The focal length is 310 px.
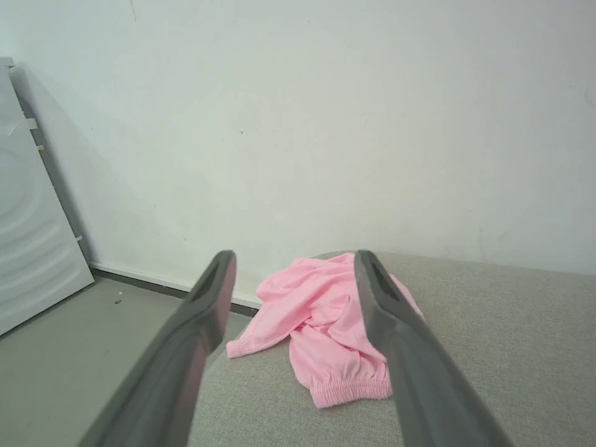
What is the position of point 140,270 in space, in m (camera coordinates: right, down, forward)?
(-0.630, 0.191, 1.236)

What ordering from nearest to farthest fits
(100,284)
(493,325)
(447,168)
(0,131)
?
1. (493,325)
2. (447,168)
3. (0,131)
4. (100,284)

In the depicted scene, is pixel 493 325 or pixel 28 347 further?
pixel 28 347

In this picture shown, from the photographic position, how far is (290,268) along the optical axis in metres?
0.447

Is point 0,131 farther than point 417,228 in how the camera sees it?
Yes

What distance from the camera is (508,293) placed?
37.2 cm

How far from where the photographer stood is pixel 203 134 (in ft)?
2.546

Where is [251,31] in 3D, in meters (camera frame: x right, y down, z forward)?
(-0.094, -0.386, 0.603)

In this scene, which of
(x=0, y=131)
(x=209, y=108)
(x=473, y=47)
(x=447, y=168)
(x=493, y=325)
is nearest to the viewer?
(x=493, y=325)

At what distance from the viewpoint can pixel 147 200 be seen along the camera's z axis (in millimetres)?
1007

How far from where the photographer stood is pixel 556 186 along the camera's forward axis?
48.5 centimetres

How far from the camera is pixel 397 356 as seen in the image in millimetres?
67

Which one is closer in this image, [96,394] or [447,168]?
[447,168]

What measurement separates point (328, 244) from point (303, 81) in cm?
37.4

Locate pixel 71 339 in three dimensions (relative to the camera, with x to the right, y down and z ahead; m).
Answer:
(-0.782, 0.399, 1.055)

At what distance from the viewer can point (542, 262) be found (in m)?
0.545

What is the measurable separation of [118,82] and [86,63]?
13.5 cm

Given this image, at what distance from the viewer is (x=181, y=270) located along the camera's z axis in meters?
1.100

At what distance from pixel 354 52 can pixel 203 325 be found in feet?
1.909

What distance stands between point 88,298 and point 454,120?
1.453m

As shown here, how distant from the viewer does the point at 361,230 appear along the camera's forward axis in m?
0.697

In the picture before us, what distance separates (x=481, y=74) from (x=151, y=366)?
581mm

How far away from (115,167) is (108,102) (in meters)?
0.218
